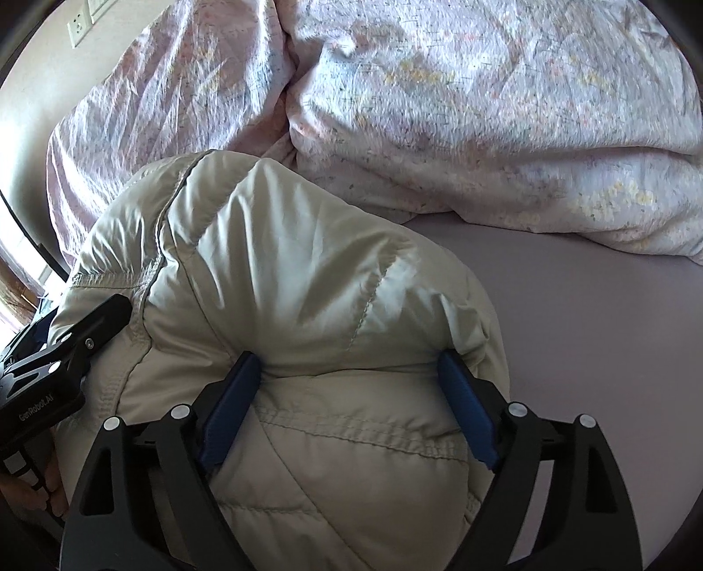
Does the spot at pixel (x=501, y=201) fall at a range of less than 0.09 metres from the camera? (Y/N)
N

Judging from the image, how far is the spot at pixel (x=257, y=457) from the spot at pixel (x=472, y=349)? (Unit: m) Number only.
0.088

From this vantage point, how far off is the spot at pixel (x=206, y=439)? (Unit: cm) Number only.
6.1

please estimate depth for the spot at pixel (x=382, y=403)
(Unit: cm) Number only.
9.2

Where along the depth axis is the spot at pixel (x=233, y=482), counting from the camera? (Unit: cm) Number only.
6.6

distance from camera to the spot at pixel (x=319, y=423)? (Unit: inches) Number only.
3.4

